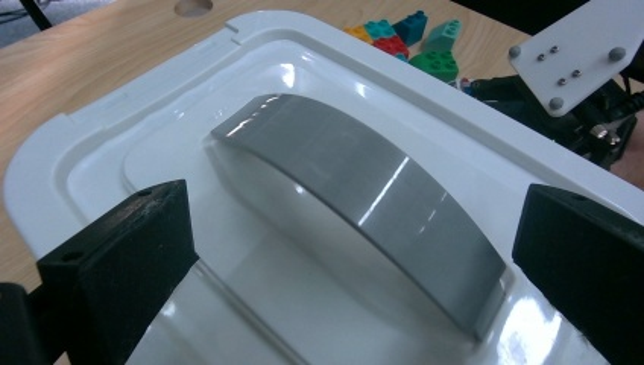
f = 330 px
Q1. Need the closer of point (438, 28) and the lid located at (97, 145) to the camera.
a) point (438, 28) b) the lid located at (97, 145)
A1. b)

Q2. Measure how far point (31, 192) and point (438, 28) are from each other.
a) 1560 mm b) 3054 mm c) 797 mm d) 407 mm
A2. d)

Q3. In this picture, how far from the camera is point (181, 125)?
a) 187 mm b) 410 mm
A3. a)

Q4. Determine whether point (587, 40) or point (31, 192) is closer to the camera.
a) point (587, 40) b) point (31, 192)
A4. b)

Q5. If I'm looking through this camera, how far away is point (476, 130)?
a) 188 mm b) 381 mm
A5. a)

